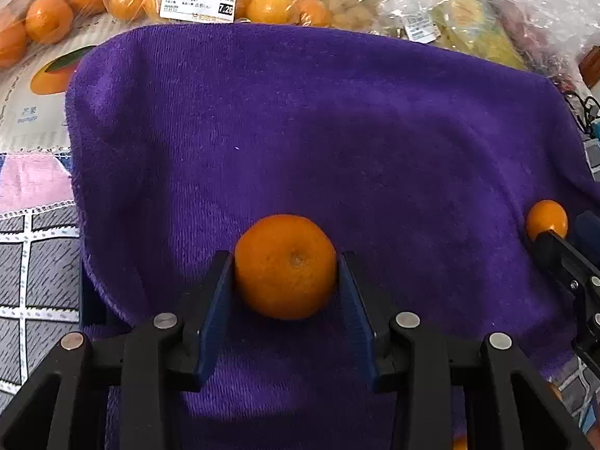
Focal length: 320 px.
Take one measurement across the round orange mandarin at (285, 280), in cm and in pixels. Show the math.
True size ~ 3.9 cm
Endpoints: (285, 214), (285, 319)
Size in the image = 319 - 214 = 105 px
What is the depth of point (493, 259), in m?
0.156
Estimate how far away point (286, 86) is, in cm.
17.3
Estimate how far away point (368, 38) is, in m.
0.171
